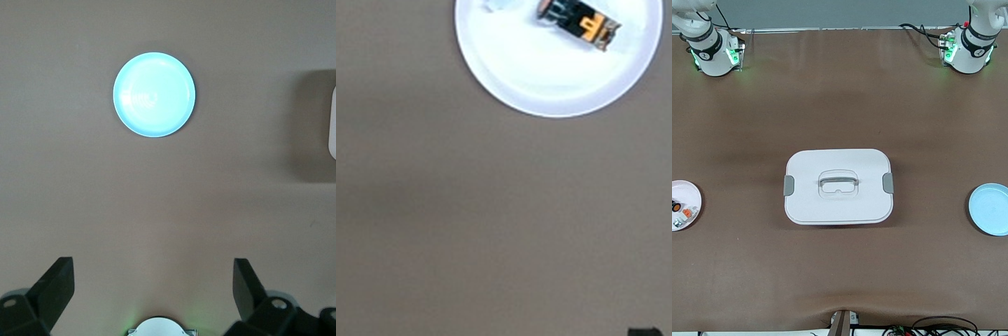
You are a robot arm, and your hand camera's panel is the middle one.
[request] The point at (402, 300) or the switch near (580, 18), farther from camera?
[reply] point at (402, 300)
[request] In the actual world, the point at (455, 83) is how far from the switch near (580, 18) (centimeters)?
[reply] 13.0
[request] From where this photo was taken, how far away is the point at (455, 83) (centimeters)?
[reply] 59.2
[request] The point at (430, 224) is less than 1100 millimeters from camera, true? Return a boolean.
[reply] True
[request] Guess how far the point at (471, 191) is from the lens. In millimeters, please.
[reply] 617
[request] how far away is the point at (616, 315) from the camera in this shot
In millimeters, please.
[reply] 649
